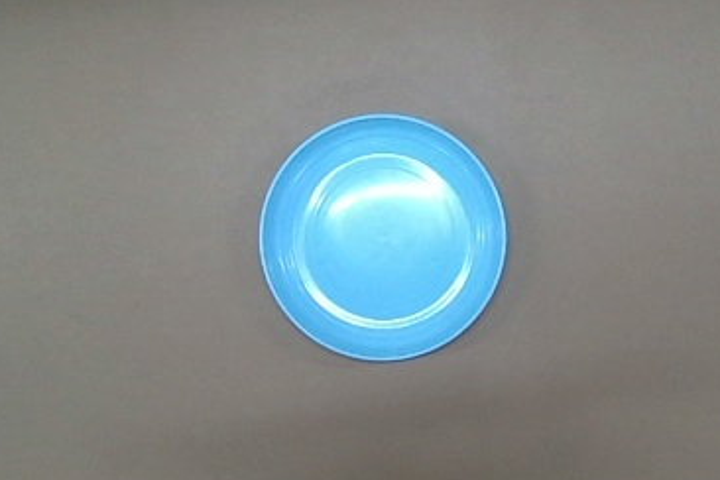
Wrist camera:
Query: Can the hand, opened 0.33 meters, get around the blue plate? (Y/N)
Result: Y
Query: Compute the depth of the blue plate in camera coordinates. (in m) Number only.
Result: 0.623
